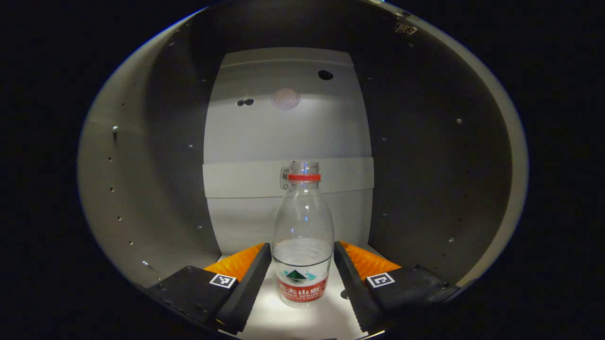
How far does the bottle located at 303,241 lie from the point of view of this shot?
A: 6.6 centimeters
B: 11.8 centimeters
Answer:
B
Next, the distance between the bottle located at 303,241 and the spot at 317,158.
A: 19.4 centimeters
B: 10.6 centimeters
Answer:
A
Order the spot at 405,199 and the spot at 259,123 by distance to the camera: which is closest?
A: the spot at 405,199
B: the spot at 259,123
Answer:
A
